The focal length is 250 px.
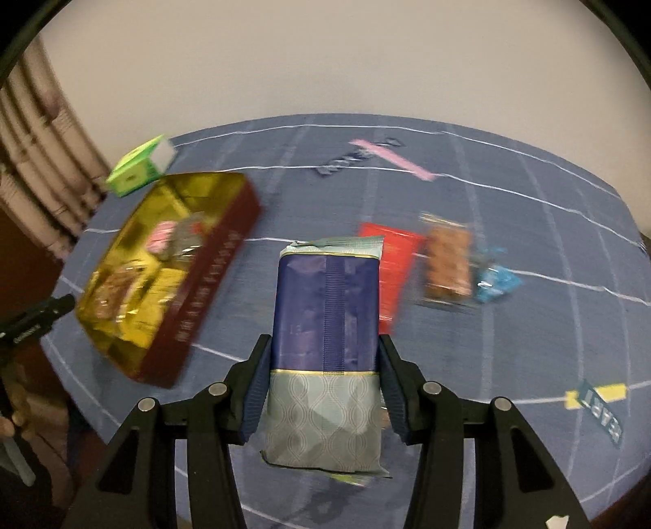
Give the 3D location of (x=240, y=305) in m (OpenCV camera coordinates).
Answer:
(-0.079, 0.027, 0.224)

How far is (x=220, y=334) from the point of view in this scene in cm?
21.1

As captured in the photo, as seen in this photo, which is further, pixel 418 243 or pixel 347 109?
pixel 347 109

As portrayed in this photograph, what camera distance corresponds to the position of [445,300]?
0.626ft

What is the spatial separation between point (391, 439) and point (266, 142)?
0.43 m

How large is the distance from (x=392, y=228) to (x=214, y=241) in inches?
6.77

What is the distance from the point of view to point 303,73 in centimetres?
33.1

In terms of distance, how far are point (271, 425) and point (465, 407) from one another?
0.256 feet

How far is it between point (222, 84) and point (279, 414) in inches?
21.71

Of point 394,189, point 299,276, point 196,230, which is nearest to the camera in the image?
point 299,276

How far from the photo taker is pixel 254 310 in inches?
8.62

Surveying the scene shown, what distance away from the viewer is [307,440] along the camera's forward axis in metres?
0.09

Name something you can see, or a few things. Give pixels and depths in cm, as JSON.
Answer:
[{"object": "gold tin", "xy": [215, 279], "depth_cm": 23.3}, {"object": "small blue wrapper", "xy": [496, 280], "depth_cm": 17.6}, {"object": "red packet", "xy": [392, 265], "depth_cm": 20.0}, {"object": "orange-brown snack pack", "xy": [446, 265], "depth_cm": 18.7}]

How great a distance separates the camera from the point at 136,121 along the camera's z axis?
1.462ft

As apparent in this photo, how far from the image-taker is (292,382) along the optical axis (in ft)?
0.33

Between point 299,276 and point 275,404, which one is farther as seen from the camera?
point 299,276

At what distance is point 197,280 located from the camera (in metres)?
0.21

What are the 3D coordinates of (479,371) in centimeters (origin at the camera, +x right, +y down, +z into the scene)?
(12.3, 7.6, 16.4)
